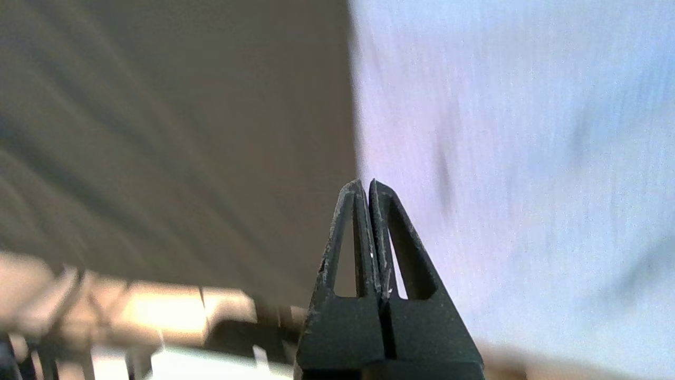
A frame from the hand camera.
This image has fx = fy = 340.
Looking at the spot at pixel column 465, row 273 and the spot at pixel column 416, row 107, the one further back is the spot at pixel column 465, row 273.
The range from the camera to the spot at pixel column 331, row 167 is 21 centimetres.
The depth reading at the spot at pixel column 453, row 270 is 22 centimetres.
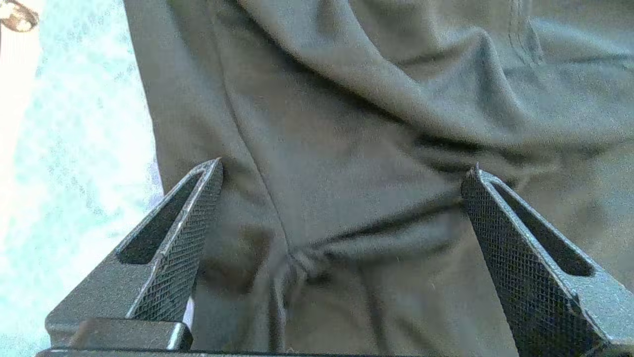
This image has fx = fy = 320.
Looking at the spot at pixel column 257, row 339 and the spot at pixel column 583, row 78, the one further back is the spot at pixel column 583, row 78.
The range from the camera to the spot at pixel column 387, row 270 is 14 centimetres.
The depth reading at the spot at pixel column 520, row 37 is 15 centimetres.
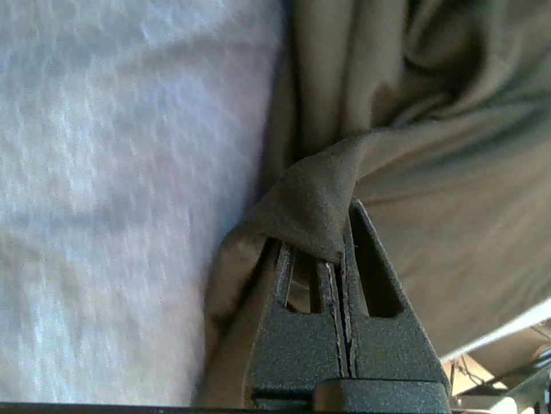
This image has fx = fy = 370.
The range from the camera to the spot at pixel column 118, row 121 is 12 centimetres.
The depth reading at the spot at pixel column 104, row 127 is 12 centimetres.
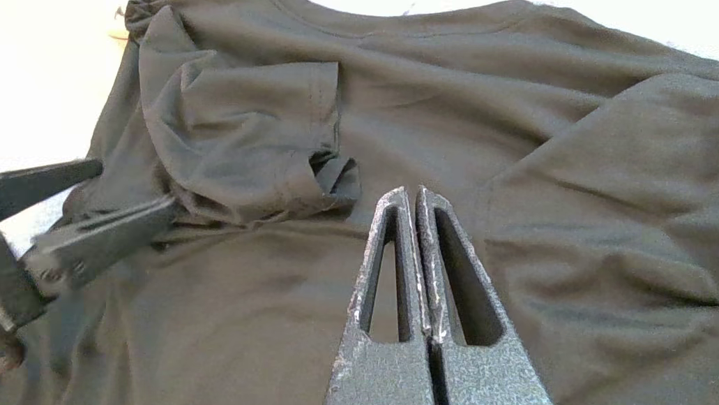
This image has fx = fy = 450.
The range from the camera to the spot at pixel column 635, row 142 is 21 centimetres.
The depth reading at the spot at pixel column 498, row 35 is 27 centimetres.
